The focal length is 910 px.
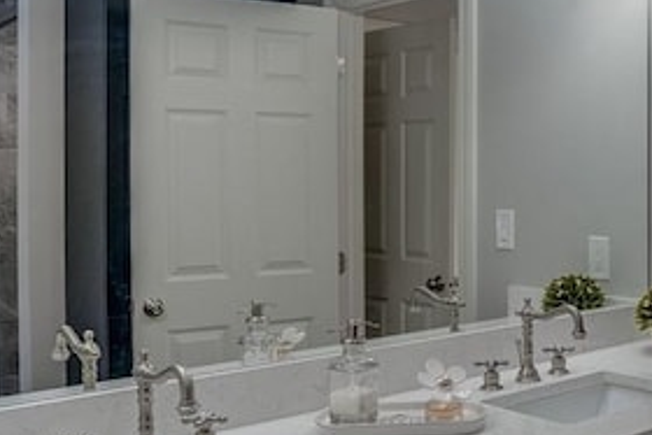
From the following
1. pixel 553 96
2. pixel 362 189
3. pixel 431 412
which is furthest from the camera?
pixel 553 96

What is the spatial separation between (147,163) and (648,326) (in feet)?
4.43

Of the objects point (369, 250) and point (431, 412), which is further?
point (369, 250)

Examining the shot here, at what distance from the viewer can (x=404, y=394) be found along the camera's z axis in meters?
2.02

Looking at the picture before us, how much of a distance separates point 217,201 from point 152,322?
261 millimetres

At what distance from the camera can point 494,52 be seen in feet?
7.69

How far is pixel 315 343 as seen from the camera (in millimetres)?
1952

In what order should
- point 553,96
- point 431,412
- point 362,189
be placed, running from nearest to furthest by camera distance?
point 431,412 → point 362,189 → point 553,96

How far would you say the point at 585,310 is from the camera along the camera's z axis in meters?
2.43

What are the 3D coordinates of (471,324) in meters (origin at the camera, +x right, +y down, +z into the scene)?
(0.36, 0.27, 2.24)

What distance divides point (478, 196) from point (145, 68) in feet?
3.03

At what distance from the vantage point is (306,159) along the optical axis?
6.48 feet

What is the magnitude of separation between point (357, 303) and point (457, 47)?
0.70 meters

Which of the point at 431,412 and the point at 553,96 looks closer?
the point at 431,412

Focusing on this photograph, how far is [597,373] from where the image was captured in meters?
2.14

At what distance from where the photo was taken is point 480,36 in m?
2.30

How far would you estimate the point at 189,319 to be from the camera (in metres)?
1.80

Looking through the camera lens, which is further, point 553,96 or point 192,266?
point 553,96

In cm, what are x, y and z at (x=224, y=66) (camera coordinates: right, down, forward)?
(-19, -30, 187)

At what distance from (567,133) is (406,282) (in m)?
0.71

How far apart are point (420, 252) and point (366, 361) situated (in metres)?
0.46

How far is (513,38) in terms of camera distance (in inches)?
93.7

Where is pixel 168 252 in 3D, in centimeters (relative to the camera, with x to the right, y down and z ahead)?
(-29, 7, 179)
